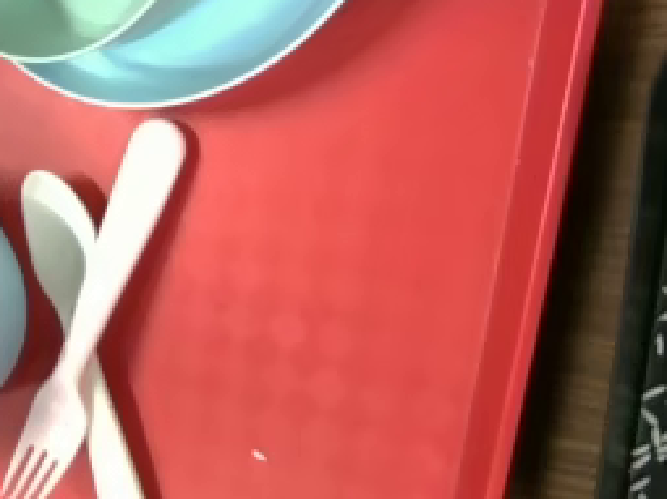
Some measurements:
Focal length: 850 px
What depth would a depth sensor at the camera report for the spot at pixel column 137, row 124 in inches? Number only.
12.2
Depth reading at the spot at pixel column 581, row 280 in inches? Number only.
10.7
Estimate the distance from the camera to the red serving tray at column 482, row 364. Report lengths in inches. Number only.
11.0
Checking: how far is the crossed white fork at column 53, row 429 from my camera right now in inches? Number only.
12.2
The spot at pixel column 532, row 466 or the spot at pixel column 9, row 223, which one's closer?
spot at pixel column 532, row 466
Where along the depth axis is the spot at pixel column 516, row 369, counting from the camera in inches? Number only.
10.4
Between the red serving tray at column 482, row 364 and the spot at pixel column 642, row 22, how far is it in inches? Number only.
4.3
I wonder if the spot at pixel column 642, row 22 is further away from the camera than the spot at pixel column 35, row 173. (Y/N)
N
